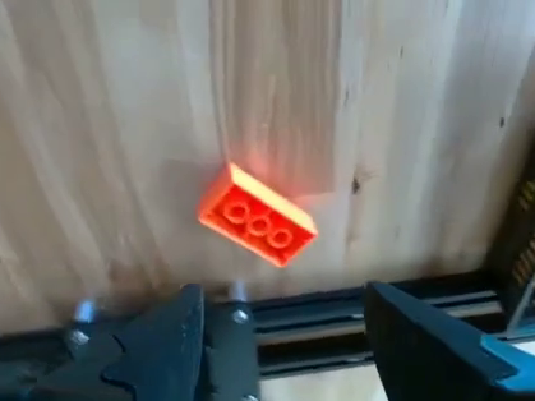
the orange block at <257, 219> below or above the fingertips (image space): Above.
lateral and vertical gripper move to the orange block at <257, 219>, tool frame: Left 0.6 centimeters; down 2.2 centimeters.
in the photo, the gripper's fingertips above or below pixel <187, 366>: Above.
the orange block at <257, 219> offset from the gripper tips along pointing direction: 12.7 centimeters.
